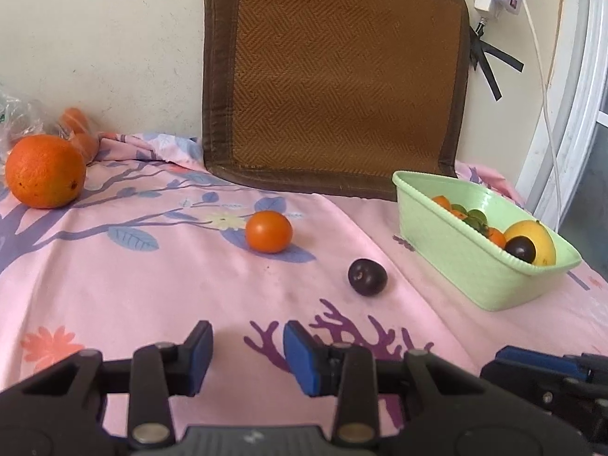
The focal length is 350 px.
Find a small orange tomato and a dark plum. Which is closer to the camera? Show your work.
Small orange tomato: pixel (268, 232), depth ≈ 23.6 cm
Dark plum: pixel (367, 278), depth ≈ 21.1 cm
Depths: 21.1 < 23.6
Answer: dark plum
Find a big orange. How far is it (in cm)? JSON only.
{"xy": [45, 171], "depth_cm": 22.9}
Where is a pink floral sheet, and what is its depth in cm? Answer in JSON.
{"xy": [152, 292], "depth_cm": 19.2}
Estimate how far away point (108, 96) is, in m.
0.37
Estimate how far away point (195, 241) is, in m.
0.24
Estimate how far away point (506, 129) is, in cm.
49.9
